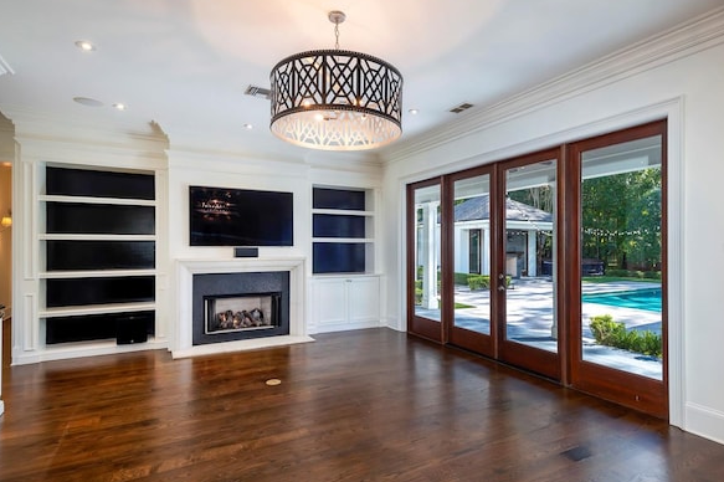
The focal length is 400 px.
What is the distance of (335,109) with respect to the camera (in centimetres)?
243

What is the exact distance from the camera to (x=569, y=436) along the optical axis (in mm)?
2891

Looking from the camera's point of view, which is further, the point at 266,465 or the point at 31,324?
the point at 31,324

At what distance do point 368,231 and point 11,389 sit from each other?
16.6 feet

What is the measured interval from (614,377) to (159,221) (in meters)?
5.70

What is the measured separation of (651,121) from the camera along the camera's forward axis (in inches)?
129

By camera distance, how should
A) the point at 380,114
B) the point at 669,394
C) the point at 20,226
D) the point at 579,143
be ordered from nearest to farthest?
the point at 380,114, the point at 669,394, the point at 579,143, the point at 20,226

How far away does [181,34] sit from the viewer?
3.05 metres

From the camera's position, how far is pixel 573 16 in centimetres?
282

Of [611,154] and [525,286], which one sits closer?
[611,154]

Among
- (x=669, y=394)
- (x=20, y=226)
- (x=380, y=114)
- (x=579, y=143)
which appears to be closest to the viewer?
(x=380, y=114)

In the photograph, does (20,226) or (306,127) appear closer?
(306,127)

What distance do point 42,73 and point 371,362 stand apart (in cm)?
440

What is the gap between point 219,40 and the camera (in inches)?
124

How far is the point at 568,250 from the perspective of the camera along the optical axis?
13.1 feet

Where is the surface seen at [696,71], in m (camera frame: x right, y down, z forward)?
(2.47, -1.25, 2.96)

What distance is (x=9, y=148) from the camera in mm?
5269

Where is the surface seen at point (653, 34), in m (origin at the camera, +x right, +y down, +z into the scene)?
(2.22, -1.57, 3.05)

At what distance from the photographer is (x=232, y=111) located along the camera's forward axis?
187 inches

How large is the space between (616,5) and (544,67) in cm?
91

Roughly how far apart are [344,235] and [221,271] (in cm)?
231

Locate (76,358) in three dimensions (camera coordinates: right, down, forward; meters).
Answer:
(-3.57, 1.47, 5.11)

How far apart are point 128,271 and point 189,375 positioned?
6.45 feet
